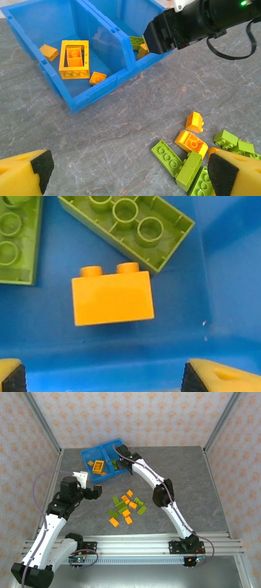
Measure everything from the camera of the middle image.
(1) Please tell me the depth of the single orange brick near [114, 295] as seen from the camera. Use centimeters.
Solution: 13.2 centimeters
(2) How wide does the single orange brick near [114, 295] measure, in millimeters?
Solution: 20 millimeters
